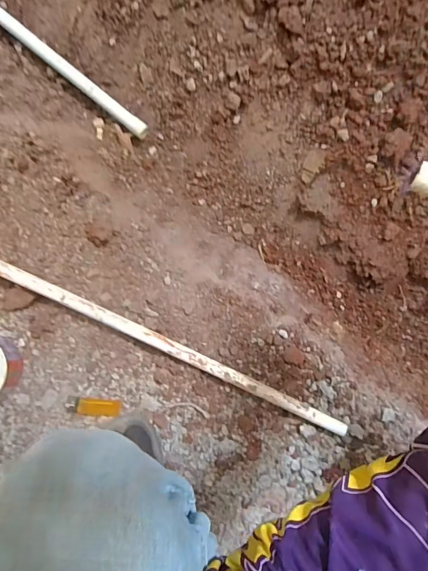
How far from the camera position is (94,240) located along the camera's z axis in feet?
1.969

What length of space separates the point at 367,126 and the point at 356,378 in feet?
1.330

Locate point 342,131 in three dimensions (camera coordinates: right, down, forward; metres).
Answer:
(0.205, -0.242, 0.652)

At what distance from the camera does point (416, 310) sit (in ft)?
2.472

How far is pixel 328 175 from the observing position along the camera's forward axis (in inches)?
26.50

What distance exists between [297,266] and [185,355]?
31.2 cm

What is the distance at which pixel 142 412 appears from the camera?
0.589 meters

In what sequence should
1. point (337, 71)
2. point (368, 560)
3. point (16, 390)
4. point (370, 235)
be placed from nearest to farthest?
1. point (368, 560)
2. point (16, 390)
3. point (337, 71)
4. point (370, 235)

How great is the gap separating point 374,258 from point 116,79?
1.796ft

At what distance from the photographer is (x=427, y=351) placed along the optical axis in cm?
77.0

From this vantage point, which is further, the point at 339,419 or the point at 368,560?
the point at 339,419

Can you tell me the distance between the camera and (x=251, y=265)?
28.77 inches

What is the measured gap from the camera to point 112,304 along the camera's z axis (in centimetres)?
59.5

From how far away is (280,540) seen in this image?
0.824 ft

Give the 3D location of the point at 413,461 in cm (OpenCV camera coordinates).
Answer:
(13.1, 11.6, 25.0)

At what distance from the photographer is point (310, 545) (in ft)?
0.813

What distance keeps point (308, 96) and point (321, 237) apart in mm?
232

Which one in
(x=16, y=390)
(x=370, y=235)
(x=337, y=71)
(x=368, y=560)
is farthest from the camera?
(x=370, y=235)

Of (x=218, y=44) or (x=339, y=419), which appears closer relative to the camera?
(x=339, y=419)

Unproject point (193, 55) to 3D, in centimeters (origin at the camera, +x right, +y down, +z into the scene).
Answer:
(-3.4, -37.4, 68.4)

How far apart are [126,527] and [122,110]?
67.5cm

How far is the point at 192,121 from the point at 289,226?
0.830ft
